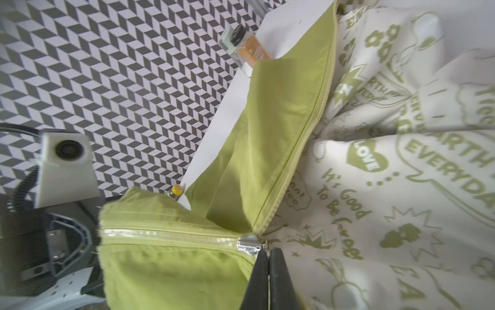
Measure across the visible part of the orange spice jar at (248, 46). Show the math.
Actual size ≈ 5.3 cm
Endpoints: (238, 54), (257, 40)
Size in the image = √((257 - 238)² + (54 - 40)²) = 24 px
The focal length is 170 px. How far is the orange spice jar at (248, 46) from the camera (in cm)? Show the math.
Distance = focal length × actual size / size in the image = 170 × 5.3 / 24 = 37.5 cm
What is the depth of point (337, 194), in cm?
15.5
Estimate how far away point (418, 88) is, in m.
0.151
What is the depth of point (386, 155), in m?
0.124
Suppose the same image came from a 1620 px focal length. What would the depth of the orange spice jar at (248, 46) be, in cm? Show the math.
Distance = focal length × actual size / size in the image = 1620 × 5.3 / 24 = 357.8 cm
